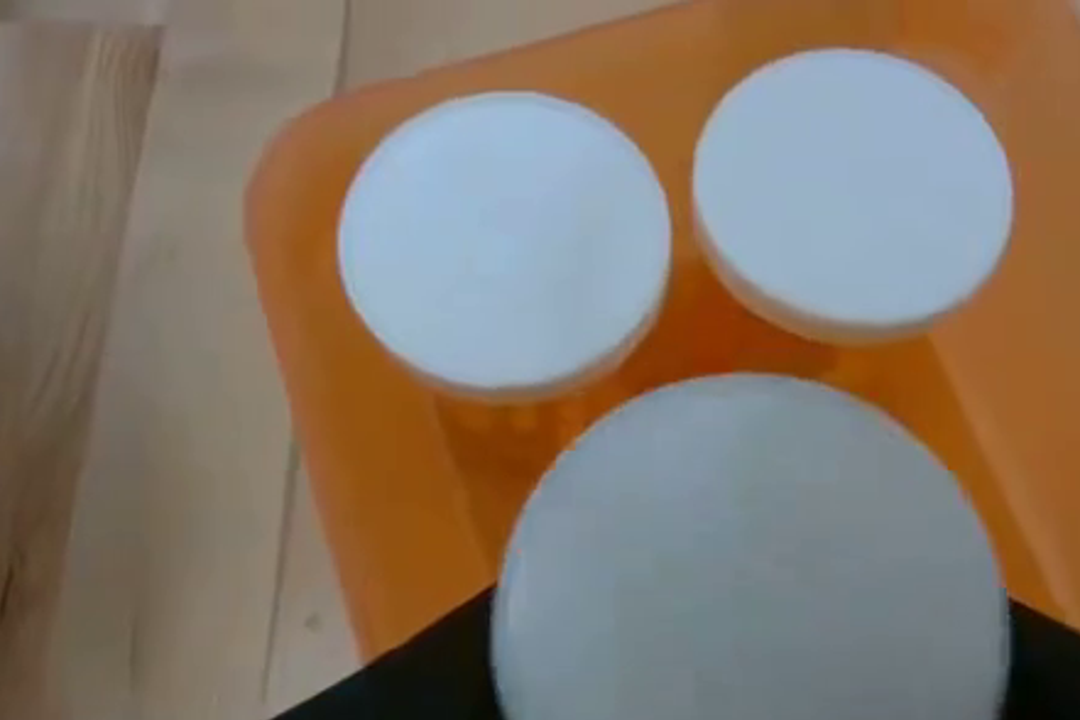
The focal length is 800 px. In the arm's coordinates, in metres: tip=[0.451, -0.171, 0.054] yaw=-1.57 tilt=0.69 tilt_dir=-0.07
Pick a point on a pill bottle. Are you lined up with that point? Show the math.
Pill bottle: pixel (745, 623)
Spot straight below the gripper: (733, 587)
Gap right in the picture: about -0.004 m
Gap up in the picture: about -0.009 m
Picture right, in the arm's axes = (cos(yaw), sin(yaw)) = (cos(-1.57), sin(-1.57)) = (0.001, -1.000)
Picture up, in the arm's axes = (-sin(yaw), cos(yaw)) = (1.000, 0.001)
Move = gap right * picture right + gap up * picture up = -0.004 * (0.001, -1.000) + (-0.009) * (1.000, 0.001) = (-0.009, 0.004) m
Target = tip + move = (0.451, -0.171) + (-0.009, 0.004) = (0.442, -0.167) m
Distance to move = sqrt((-0.009)^2 + 0.004^2) = 0.010 m
Lined up (within 0.02 m)? 0.010 < 0.02, so yes
